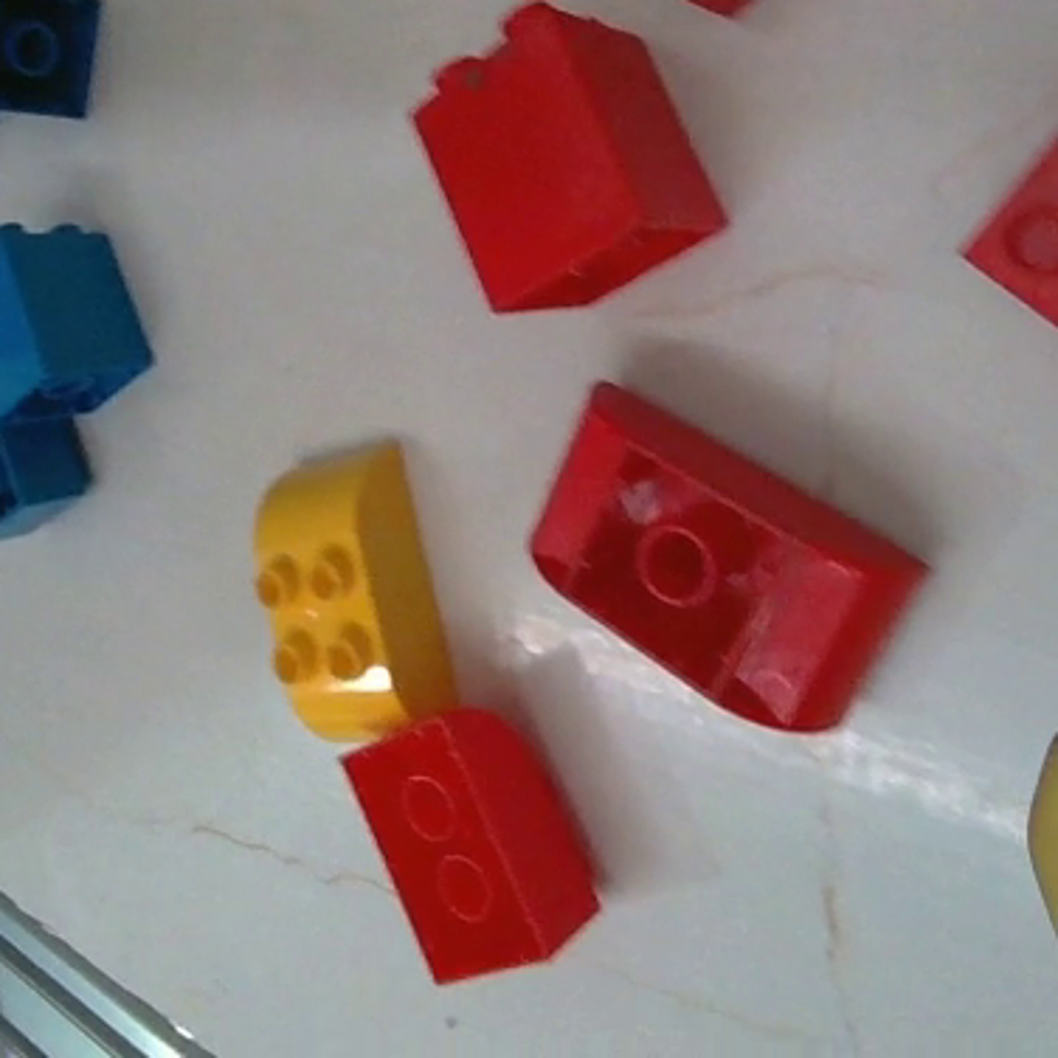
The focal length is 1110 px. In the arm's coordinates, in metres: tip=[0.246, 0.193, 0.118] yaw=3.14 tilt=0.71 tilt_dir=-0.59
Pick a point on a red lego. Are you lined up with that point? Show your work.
Red lego: pixel (575, 184)
Spot straight below the gripper: (821, 565)
Error right in the image ≈ -0.036 m
Error up in the image ≈ 0.057 m
Image right, in the arm's axes = (cos(yaw), sin(yaw)) = (cos(3.14), sin(3.14)) = (-1.000, 0.002)
Image up, in the arm's axes = (-sin(yaw), cos(yaw)) = (-0.002, -1.000)
Move = error right × image right + error up × image up = -0.036 × (-1.000, 0.002) + 0.057 × (-0.002, -1.000) = (0.036, -0.057) m
Target = tip + move = (0.246, 0.193) + (0.036, -0.057) = (0.282, 0.136) m
Distance to move = √(0.036² + (-0.057)²) = 0.067 m
Lined up (within 0.02 m)? 0.067 ≥ 0.02, so no
